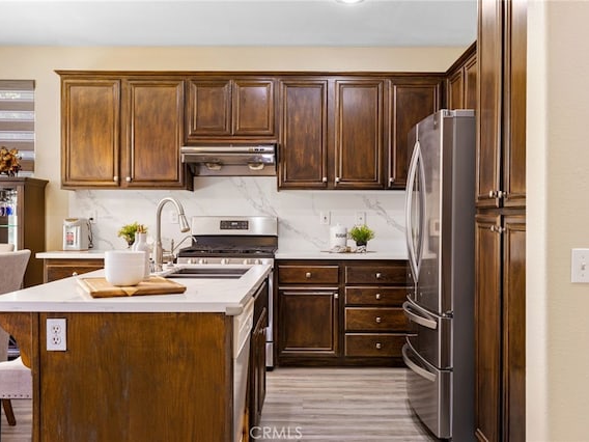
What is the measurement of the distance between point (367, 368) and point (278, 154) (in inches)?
77.9

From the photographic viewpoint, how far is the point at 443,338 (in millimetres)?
2537

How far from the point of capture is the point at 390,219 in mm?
4416

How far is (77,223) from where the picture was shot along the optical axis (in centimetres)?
419

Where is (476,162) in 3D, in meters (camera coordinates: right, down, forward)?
(0.93, -0.30, 2.36)

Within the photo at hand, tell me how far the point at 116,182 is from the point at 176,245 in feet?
2.59

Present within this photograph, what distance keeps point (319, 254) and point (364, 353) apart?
35.1 inches

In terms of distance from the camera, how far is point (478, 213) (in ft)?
7.69

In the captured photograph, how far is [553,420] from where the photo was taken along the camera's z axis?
5.12 ft

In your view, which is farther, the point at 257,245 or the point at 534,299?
the point at 257,245

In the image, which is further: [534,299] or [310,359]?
[310,359]

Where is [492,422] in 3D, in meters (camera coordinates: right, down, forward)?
(0.90, 0.92, 2.11)

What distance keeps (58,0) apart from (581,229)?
388 cm

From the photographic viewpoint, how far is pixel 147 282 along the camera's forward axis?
5.94 ft

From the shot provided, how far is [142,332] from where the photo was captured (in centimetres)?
157

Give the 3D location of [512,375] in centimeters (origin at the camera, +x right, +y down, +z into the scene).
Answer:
(89, 63, 189)

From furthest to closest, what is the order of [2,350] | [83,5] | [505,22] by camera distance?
[83,5], [2,350], [505,22]

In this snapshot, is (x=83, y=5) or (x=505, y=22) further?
(x=83, y=5)

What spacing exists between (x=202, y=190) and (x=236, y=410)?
9.74ft

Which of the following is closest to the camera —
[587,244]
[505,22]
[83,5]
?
[587,244]

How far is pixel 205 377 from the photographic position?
158 centimetres

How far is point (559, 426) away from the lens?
1.56m

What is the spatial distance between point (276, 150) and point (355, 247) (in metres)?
1.16
